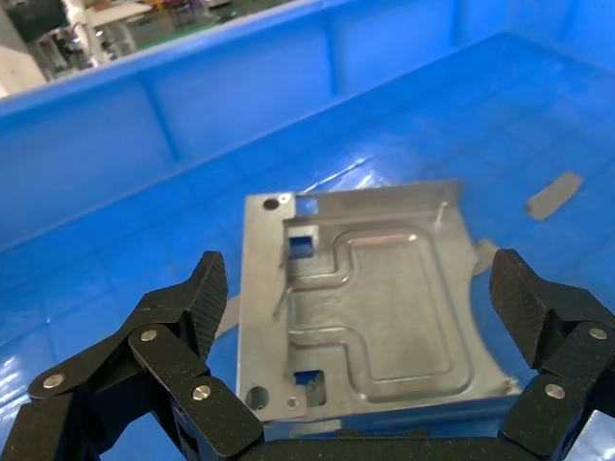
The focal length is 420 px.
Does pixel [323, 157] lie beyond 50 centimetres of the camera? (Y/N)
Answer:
N
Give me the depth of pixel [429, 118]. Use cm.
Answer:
The depth is 32.4 centimetres.
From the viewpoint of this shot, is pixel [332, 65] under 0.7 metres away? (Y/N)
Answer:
Y
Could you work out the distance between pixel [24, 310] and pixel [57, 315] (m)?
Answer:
Close to 0.021 metres.
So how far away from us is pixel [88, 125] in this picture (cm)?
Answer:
That's 24.6 centimetres.
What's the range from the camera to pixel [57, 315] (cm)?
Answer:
Looks like 23.5 centimetres.
